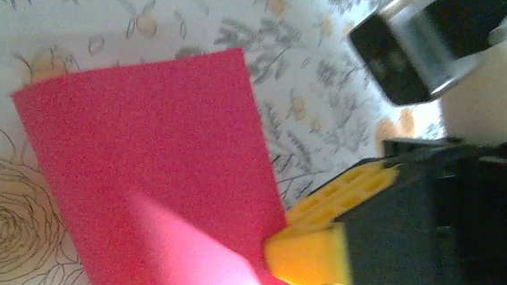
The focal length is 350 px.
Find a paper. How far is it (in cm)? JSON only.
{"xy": [151, 153], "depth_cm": 11.9}
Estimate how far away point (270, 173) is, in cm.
14.6
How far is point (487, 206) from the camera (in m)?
0.120
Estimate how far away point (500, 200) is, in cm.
11.5
